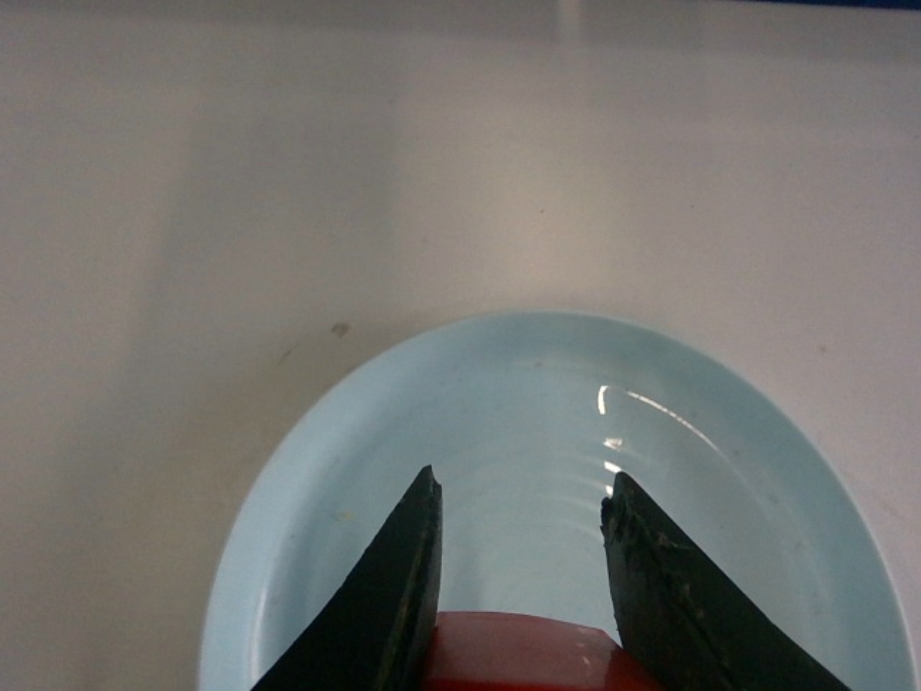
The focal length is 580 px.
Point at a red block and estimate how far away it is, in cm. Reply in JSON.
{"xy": [520, 649], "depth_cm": 7.6}
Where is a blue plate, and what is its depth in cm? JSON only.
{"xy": [475, 402], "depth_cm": 18.5}
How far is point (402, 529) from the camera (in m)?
0.08
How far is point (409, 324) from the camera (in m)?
0.20
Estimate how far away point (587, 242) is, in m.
0.21
